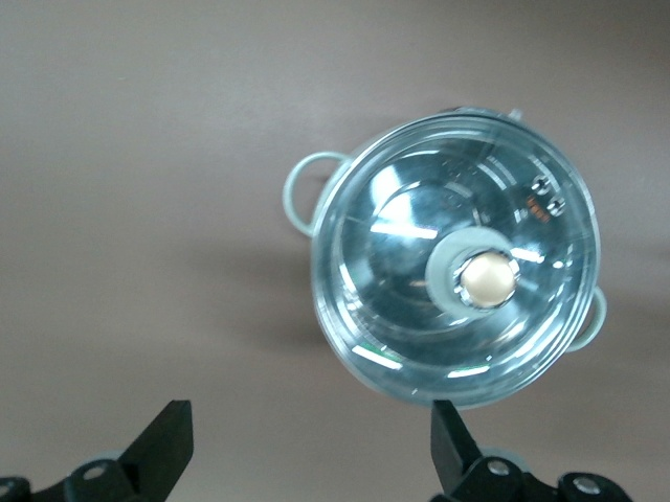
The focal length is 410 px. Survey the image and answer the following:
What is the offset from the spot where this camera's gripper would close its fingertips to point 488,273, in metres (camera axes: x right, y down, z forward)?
(0.111, -0.050, 0.108)

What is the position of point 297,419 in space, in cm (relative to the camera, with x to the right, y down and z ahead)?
(-4.9, 20.1, 49.5)

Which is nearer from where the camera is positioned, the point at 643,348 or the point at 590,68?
the point at 590,68

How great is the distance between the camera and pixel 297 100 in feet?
1.424

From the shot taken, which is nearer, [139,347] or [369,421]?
[139,347]

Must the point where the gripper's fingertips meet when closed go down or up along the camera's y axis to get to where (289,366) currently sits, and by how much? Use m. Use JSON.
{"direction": "down", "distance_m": 0.070}

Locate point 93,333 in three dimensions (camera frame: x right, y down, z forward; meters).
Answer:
(-0.280, 0.089, 0.461)

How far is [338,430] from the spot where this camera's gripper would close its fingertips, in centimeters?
37.1

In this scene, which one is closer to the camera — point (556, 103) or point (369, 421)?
point (556, 103)

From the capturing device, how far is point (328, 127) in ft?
1.445

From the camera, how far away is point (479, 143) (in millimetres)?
351

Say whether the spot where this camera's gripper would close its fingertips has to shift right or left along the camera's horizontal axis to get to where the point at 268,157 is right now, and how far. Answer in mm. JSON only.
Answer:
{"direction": "left", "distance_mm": 66}

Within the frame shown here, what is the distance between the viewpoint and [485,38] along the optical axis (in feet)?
1.427

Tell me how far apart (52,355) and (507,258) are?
0.494 meters

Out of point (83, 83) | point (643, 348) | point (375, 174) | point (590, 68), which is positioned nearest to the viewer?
point (375, 174)

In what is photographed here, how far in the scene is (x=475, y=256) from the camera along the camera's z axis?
274 mm

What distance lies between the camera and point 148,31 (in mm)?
413

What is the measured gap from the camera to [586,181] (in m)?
0.469

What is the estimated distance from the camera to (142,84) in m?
0.421

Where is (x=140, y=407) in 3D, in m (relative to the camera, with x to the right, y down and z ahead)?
(-0.235, 0.181, 0.479)

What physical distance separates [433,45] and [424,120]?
17.4cm

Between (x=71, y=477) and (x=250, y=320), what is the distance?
1.220ft

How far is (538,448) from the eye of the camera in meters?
0.523

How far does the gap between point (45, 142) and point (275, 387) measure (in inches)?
14.52

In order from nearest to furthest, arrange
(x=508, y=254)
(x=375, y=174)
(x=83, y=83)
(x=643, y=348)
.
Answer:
(x=508, y=254) < (x=375, y=174) < (x=83, y=83) < (x=643, y=348)

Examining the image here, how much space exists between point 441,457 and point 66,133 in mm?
475
